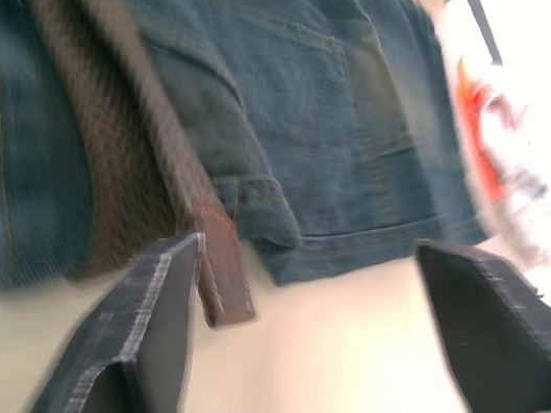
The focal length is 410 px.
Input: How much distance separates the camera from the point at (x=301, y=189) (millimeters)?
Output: 241 millimeters
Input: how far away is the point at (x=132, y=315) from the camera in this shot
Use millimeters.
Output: 64 millimeters
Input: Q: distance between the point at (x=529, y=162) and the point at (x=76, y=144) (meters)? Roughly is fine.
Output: 0.58 meters
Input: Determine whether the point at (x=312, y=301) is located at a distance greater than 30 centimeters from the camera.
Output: no
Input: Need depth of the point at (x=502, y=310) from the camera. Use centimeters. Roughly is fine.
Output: 7 centimeters
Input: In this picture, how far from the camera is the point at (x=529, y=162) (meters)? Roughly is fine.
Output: 0.54 meters
